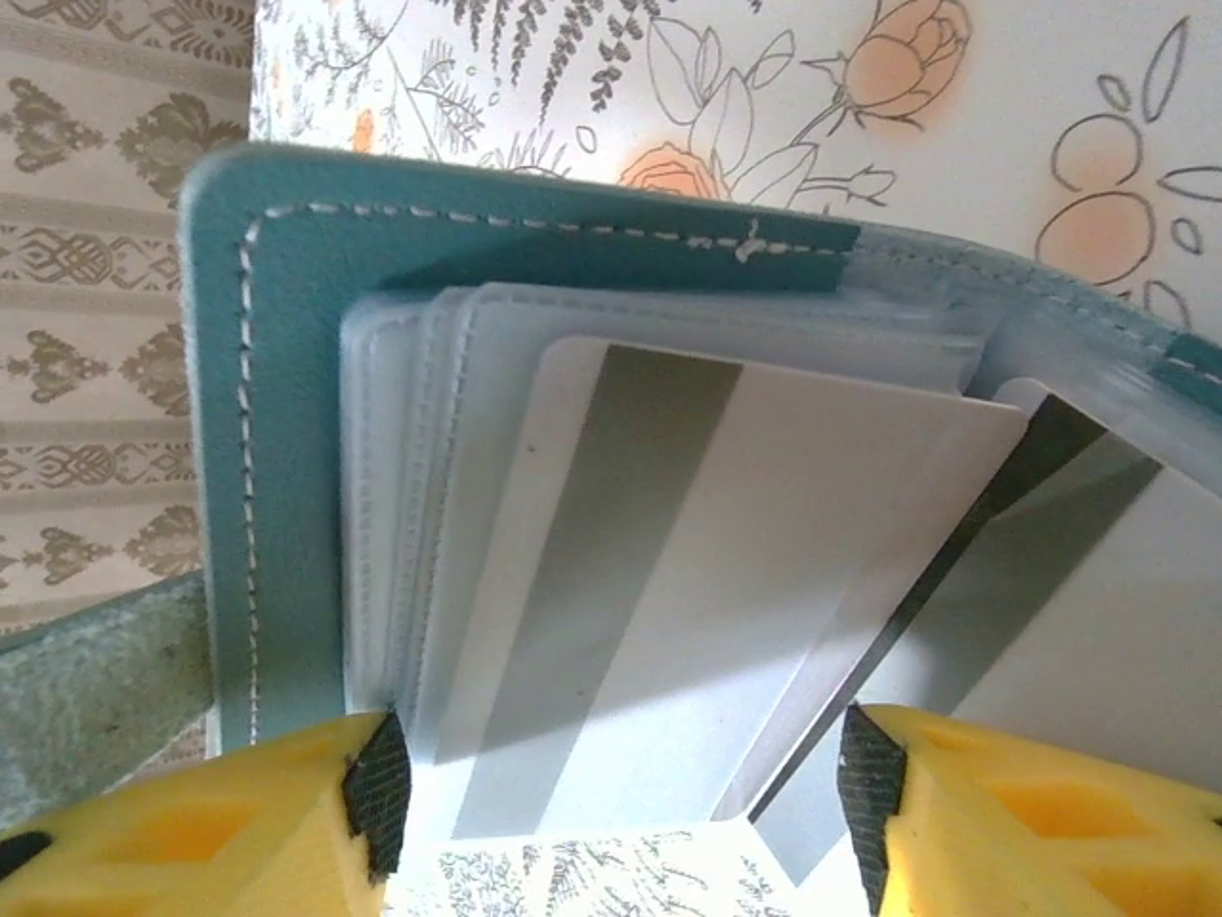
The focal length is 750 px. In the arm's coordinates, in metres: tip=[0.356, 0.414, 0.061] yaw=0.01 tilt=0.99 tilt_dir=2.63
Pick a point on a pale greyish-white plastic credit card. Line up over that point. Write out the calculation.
Pale greyish-white plastic credit card: pixel (764, 554)
Going straight down, the gripper lands at: (686, 722)
Gap right in the image ~ 0.016 m
Gap up in the image ~ 0.025 m
Image right, in the arm's axes = (cos(yaw), sin(yaw)) = (cos(0.01), sin(0.01)) = (1.000, 0.010)
Image up, in the arm's axes = (-sin(yaw), cos(yaw)) = (-0.010, 1.000)
Move = gap right * image right + gap up * image up = 0.016 * (1.000, 0.010) + 0.025 * (-0.010, 1.000) = (0.016, 0.025) m
New position = tip + move = (0.356, 0.414) + (0.016, 0.025) = (0.372, 0.439) m
Distance to move = sqrt(0.016**2 + 0.025**2) = 0.030 m
Lined up before moving (within 0.02 m)? 0.030 >= 0.02, so no
